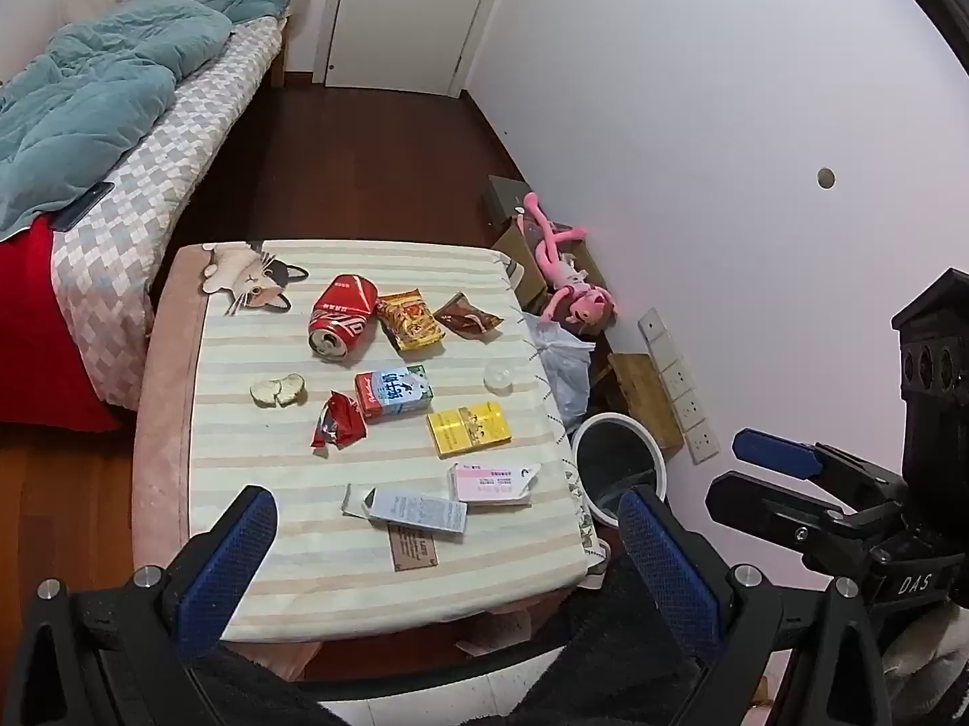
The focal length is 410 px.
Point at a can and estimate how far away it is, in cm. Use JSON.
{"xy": [343, 315], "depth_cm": 50.4}
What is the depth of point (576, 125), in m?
1.27
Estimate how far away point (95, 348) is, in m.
0.48
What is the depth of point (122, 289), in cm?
46.2
